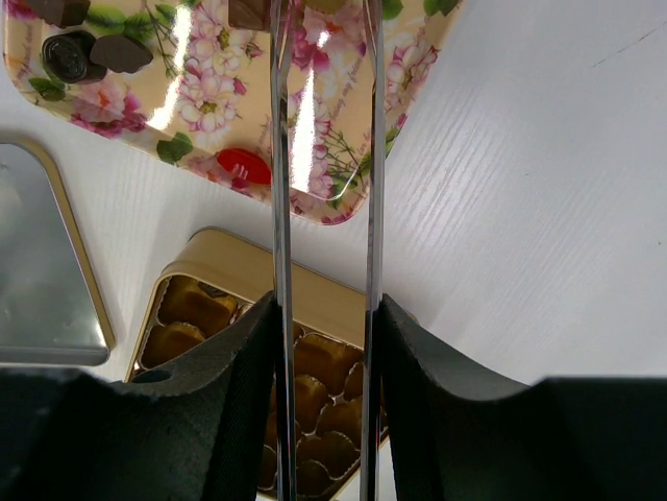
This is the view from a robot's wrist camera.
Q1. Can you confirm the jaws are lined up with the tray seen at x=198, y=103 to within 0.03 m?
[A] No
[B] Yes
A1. A

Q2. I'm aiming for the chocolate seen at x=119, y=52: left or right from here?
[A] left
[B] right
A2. A

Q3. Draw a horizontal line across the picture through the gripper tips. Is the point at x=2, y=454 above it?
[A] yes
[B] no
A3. B

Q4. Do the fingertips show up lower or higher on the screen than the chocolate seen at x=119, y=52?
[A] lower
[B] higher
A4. A

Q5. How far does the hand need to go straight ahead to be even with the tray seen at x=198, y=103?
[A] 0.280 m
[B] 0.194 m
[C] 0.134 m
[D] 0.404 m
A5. C

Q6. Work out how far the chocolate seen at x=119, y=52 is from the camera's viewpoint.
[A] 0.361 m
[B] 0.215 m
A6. B

